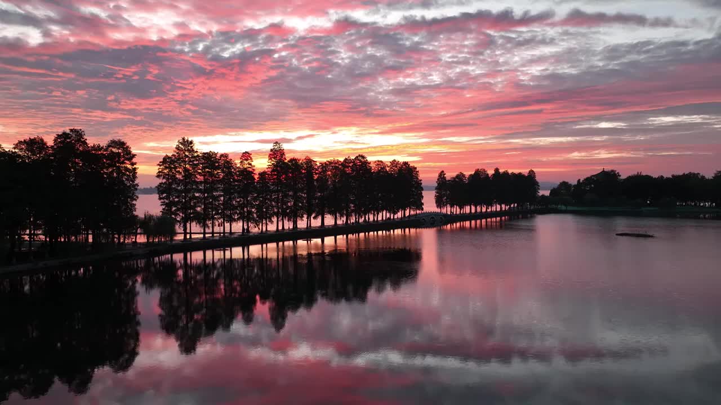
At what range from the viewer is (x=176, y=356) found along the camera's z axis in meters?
23.7

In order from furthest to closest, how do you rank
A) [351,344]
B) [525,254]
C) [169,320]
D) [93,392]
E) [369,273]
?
[525,254] > [369,273] > [169,320] > [351,344] > [93,392]

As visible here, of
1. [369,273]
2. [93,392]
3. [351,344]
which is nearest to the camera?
[93,392]

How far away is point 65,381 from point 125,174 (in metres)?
47.0

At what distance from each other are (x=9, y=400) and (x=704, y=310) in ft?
140

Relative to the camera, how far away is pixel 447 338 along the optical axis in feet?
86.2

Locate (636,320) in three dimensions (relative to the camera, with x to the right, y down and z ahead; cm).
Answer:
(1858, 799, 3016)

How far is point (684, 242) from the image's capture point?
256ft

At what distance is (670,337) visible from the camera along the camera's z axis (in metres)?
26.7

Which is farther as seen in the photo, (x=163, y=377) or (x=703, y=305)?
(x=703, y=305)

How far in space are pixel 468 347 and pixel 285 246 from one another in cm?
5252

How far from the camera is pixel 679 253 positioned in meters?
63.9

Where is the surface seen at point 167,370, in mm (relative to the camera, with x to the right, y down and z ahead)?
(-9360, 8185, 21719)

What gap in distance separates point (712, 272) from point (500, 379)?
4323 cm

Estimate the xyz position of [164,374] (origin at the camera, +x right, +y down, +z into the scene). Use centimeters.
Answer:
(-932, 819, 2131)

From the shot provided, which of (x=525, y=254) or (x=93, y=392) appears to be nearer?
(x=93, y=392)

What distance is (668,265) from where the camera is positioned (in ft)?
176

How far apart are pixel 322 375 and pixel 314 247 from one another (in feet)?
173

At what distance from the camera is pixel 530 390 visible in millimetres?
19344

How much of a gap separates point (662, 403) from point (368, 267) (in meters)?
36.7

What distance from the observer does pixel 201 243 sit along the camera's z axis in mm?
70875

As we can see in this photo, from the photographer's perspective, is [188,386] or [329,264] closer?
[188,386]

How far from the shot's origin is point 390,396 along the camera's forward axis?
1900 cm
